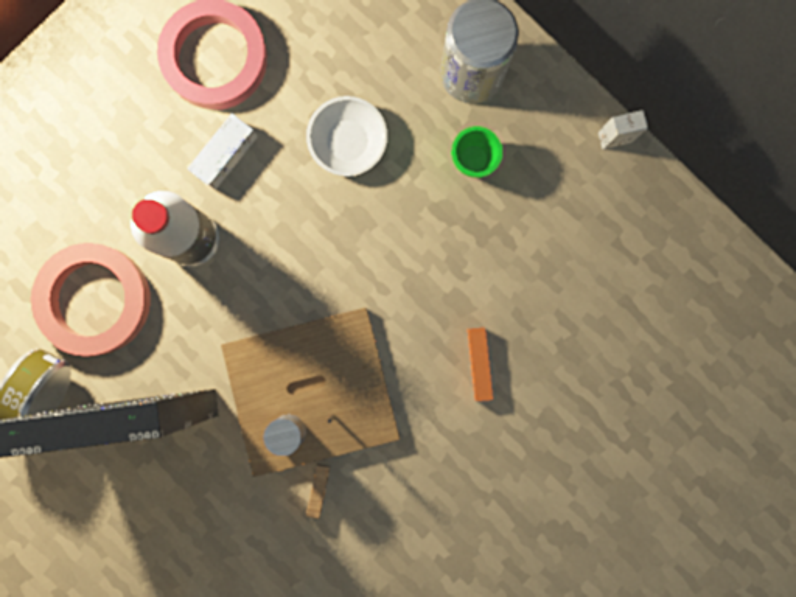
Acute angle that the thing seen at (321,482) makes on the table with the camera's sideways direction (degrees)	79
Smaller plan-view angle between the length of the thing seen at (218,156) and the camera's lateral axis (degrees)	52
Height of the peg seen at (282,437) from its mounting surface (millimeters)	53
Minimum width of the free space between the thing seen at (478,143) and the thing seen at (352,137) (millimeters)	67
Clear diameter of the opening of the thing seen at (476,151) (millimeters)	43
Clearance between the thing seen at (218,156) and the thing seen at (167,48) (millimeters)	16
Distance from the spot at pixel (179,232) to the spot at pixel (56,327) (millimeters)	194
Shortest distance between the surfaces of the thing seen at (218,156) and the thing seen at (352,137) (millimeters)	54
